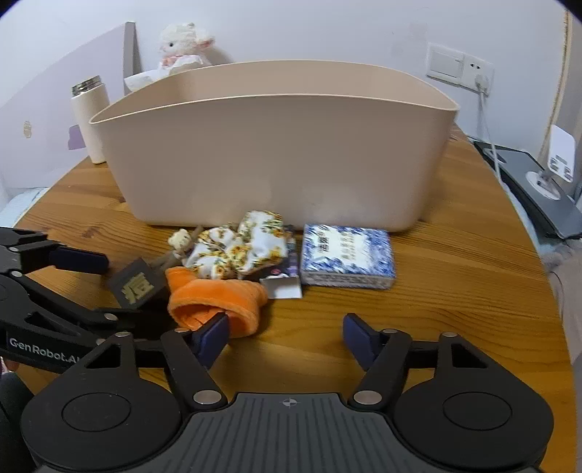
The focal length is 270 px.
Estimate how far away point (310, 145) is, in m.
0.154
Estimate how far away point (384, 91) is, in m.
0.270
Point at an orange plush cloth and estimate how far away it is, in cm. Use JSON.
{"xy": [196, 299], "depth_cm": 14.2}
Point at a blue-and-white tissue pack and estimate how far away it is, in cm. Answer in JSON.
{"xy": [338, 257], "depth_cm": 17.7}
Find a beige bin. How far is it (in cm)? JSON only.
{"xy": [312, 142], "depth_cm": 15.2}
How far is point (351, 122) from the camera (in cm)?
14.0
